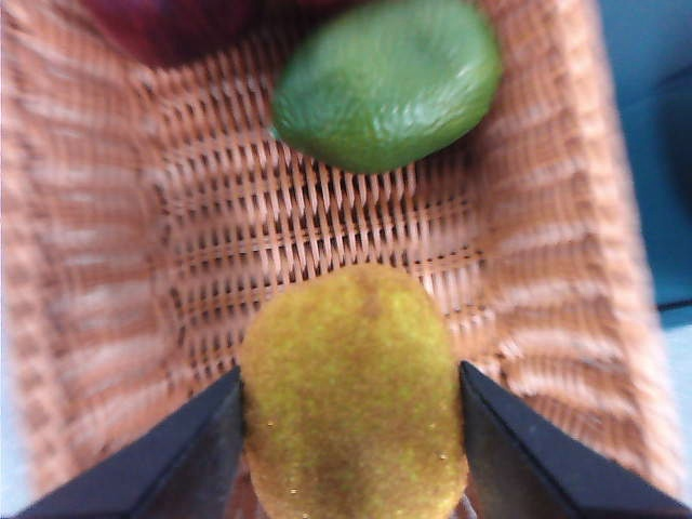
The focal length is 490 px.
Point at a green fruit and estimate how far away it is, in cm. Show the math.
Position in the image: (383, 81)
Edges: (275, 87), (496, 87)
Size in the image = 496 − 275 = 221 px
Real size ≈ 7.8 cm
Distance from the camera = focal length × real size ÷ size in the image = 490 × 7.8 ÷ 221 = 17.3 cm
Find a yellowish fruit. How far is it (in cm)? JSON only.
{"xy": [350, 396], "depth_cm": 10.4}
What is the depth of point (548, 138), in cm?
16.5
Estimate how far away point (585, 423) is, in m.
0.169
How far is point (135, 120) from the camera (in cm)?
19.9
